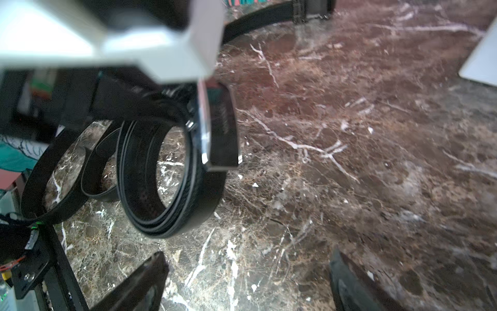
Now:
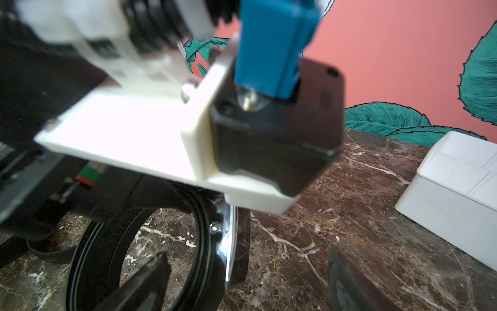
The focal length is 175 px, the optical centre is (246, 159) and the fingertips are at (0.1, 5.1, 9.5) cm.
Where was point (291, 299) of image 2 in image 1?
[314, 198]
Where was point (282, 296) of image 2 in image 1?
[305, 197]
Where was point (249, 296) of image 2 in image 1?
[271, 201]
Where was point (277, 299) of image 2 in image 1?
[300, 199]
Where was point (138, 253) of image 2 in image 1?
[167, 184]
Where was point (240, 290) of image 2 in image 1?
[262, 198]
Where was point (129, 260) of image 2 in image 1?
[161, 190]
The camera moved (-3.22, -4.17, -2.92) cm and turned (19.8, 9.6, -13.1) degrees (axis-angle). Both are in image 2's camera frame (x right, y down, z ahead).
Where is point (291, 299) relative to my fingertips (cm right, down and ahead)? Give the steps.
In image 1: (314, 198)
Lens distortion: small, but non-square pixels can throw off triangulation
Depth ~ 21.6 cm
Right of the camera ~ 5.6 cm
Down from the camera ~ 16.2 cm
From the fingertips = (right, down, depth) - fingertips = (5.6, 16.2, 21.6) - (0.1, 5.1, 9.5) = (5.5, 11.1, 12.1) cm
Between the fingers? no
